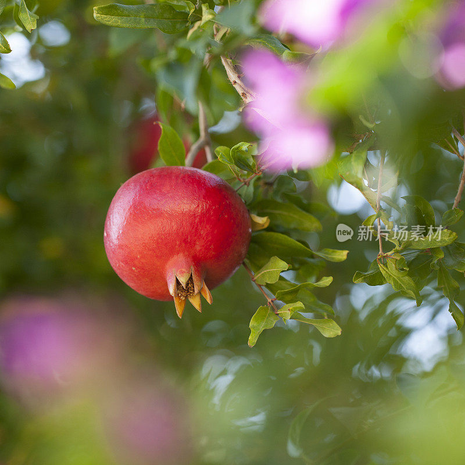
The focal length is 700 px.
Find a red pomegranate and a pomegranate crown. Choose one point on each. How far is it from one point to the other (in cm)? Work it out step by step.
Red pomegranate: pixel (176, 233), depth ≈ 38.8 cm
Pomegranate crown: pixel (188, 288), depth ≈ 40.4 cm
Offset in the image plane ≈ 3.2 cm
Depth offset = 40.4 − 38.8 = 1.6 cm
Straight-line distance = √(offset in the image plane² + depth offset²) = √(3.2² + 1.6²) = 3.6 cm
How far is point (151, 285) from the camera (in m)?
0.410
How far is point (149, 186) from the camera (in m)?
0.397
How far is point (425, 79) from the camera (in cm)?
27.3
